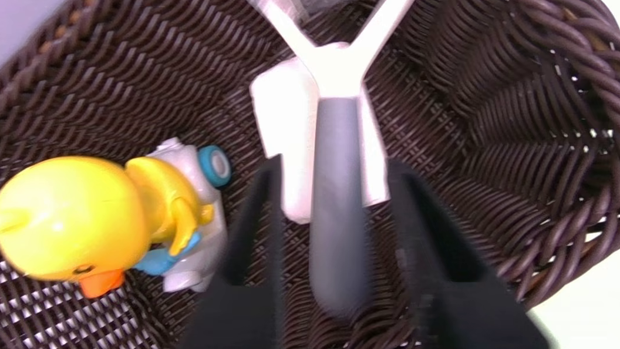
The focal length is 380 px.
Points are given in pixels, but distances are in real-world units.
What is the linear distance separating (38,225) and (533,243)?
0.168m

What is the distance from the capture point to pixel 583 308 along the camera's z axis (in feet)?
0.628

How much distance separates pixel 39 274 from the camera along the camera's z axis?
13.9 cm

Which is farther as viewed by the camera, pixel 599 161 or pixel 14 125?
pixel 14 125

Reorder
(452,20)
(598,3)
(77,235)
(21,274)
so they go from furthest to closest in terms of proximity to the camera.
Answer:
(21,274)
(452,20)
(77,235)
(598,3)

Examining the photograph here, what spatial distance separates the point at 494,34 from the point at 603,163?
2.33 inches

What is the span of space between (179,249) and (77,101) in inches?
3.72

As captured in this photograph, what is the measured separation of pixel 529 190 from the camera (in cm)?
14.5

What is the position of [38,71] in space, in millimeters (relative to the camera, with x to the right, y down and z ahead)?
(-126, -48, 174)

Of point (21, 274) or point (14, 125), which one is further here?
point (21, 274)

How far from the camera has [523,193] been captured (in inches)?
5.83

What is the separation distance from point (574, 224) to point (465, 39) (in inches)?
3.38

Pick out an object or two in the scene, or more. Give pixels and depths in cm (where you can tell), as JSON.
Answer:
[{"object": "white peeler", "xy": [340, 215]}, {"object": "basket floor", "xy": [548, 85], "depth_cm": 13.0}, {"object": "yellow duck toy", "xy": [67, 215], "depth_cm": 13.7}]

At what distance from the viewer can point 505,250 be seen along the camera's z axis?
13.3 centimetres

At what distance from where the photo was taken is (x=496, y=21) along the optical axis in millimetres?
137

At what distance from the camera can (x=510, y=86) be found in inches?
5.92

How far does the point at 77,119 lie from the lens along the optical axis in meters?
0.205

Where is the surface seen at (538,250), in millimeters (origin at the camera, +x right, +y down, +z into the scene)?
(70, 23, 116)
